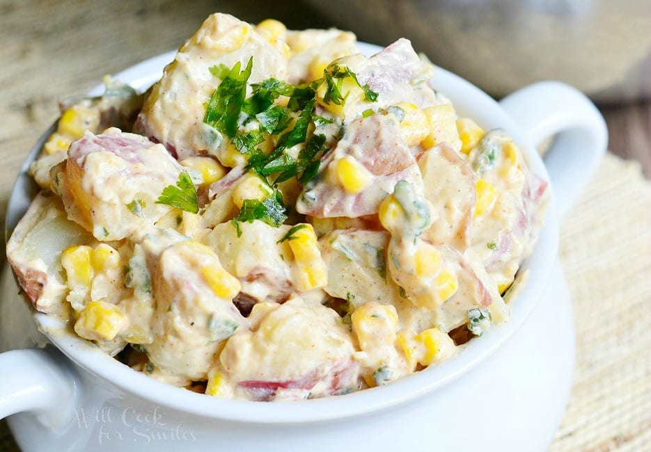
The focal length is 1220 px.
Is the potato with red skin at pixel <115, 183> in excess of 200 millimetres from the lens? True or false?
True
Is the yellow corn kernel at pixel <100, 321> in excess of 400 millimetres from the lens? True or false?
False
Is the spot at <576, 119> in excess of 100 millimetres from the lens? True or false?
True
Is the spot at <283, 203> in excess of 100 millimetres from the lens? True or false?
True
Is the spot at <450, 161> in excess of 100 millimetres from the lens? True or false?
True
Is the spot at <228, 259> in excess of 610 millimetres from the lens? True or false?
False
